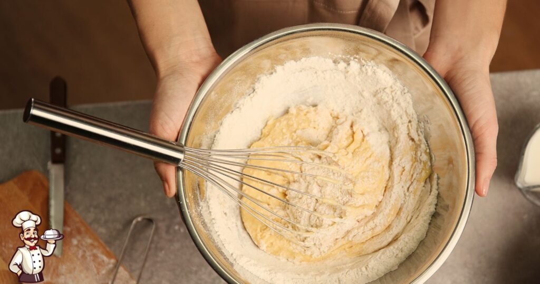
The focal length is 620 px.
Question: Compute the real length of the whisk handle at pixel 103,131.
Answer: 12.1 cm

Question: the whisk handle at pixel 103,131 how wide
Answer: 1.8 cm

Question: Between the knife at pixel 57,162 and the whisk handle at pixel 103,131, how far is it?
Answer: 21.9 cm

